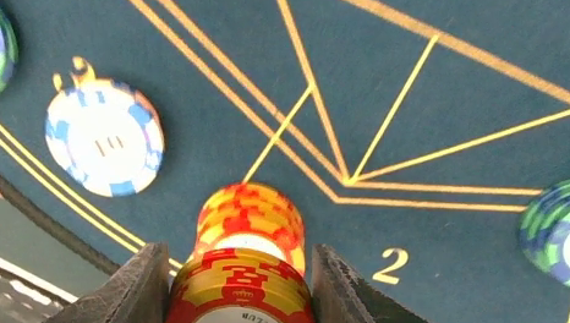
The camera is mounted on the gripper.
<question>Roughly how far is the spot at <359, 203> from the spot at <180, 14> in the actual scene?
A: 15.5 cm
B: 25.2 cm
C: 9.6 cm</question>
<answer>C: 9.6 cm</answer>
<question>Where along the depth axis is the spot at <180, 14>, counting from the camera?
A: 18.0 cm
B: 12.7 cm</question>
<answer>A: 18.0 cm</answer>
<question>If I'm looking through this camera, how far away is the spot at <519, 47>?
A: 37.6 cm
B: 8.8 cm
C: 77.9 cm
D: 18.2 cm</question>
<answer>D: 18.2 cm</answer>
